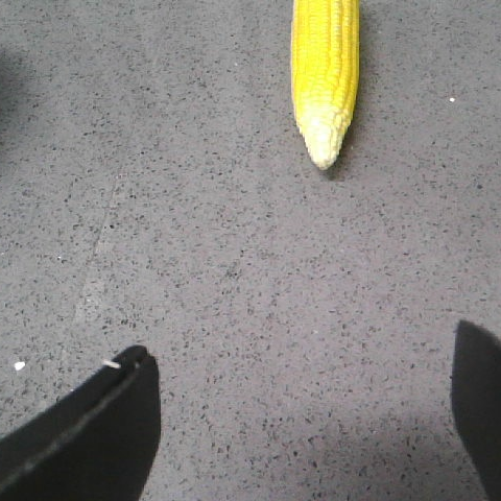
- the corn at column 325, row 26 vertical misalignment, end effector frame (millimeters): up by 82
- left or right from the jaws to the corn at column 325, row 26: right
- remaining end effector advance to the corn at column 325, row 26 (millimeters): 283
